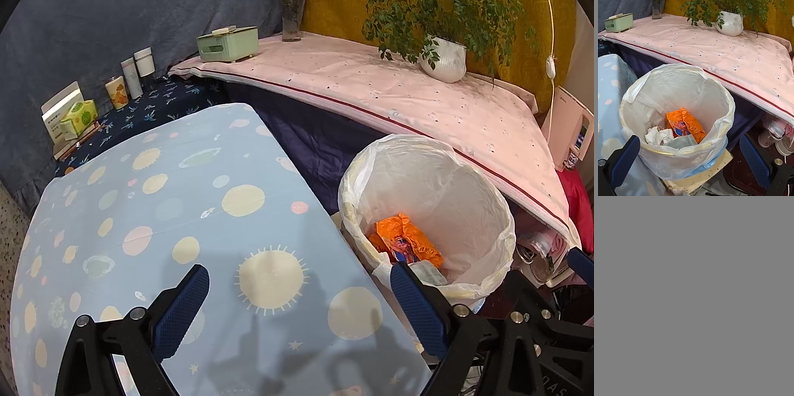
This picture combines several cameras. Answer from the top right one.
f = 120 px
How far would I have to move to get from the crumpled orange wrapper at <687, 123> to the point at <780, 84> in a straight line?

They're about 32.8 cm apart.

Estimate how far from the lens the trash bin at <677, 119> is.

It's 42.2 cm away.

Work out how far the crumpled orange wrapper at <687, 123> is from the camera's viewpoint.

Its depth is about 40.9 cm.

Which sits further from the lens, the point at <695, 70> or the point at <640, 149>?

Farther: the point at <695, 70>

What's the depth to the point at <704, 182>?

The camera is 35.0 cm from the point at <704, 182>.

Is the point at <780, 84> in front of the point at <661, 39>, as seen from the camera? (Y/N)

Y

